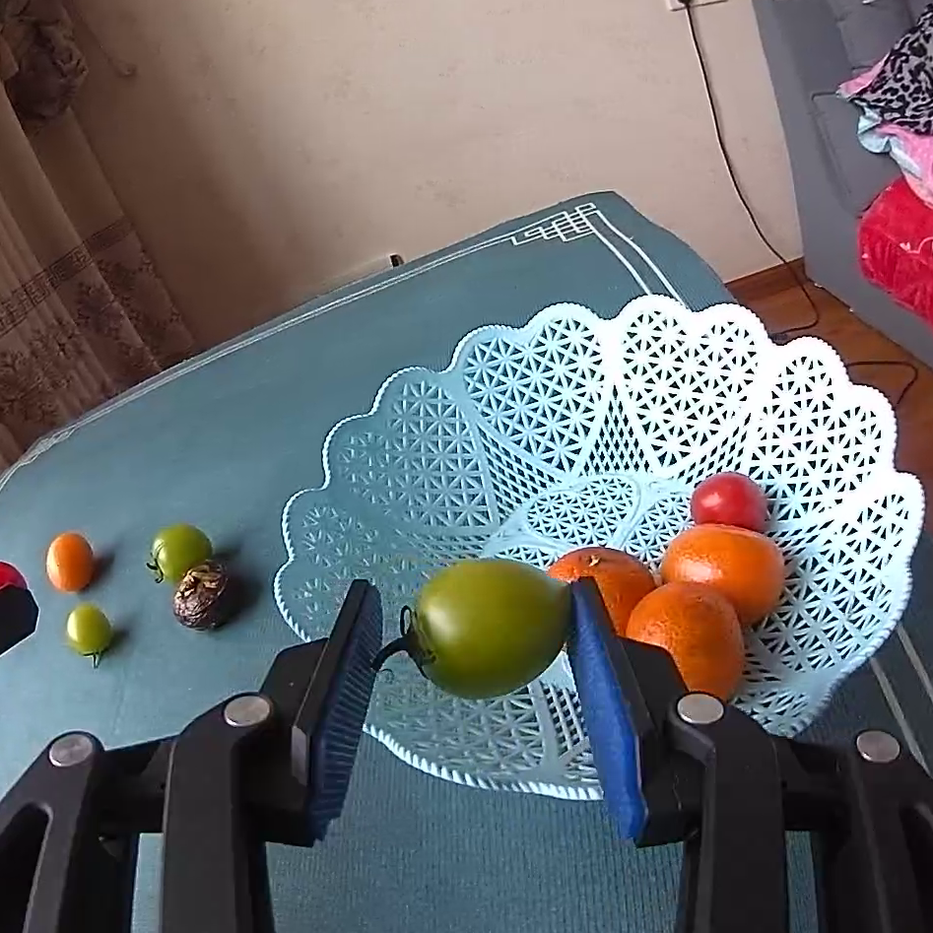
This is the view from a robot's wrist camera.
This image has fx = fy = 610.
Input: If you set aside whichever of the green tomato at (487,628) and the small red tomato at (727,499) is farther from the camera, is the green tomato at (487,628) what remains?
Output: yes
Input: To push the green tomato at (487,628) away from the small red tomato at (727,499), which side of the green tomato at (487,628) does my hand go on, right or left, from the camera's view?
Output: right
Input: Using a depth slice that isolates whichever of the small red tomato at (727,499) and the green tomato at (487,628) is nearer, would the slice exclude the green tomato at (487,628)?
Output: no
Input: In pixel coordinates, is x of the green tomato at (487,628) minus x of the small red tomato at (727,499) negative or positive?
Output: negative
